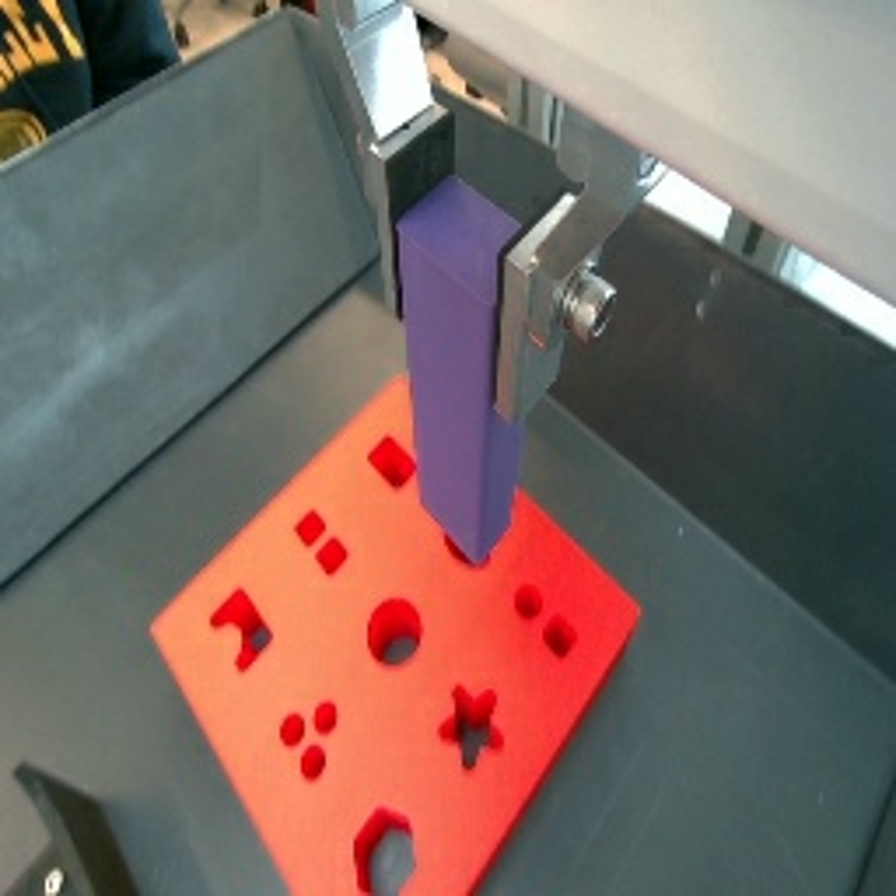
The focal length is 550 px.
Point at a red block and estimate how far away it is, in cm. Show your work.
Position in the image: (337, 659)
Endpoints: (238, 532), (525, 804)
Size in pixels = √((525 − 238)² + (804 − 532)²) = 395 px
Real size ≈ 23.2 cm
Distance = focal length × real size ÷ size in pixels = 550 × 23.2 ÷ 395 = 32.3 cm
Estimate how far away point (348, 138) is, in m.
0.569
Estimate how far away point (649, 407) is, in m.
0.425
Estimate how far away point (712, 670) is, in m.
0.373
